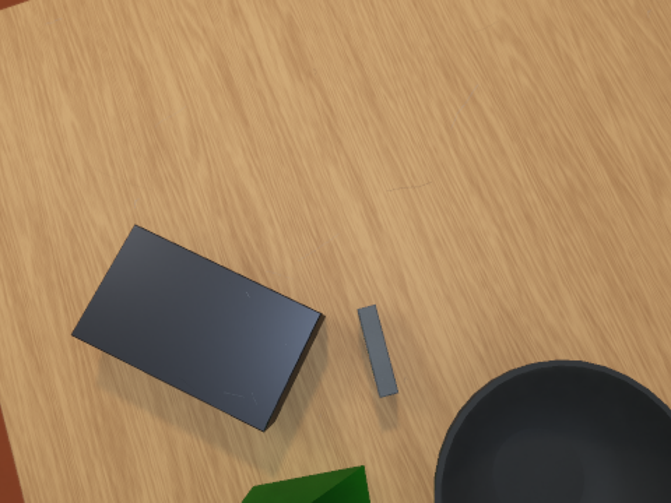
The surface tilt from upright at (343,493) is 27 degrees.
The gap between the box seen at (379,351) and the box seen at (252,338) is 2.0 centimeters.
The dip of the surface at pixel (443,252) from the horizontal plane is 0 degrees.
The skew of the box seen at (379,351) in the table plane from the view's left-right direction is 76 degrees.
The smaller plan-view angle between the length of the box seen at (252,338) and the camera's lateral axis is 26 degrees.
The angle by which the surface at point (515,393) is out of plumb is 43 degrees.
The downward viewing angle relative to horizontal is 79 degrees.
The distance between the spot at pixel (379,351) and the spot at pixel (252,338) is 7.2 centimeters.
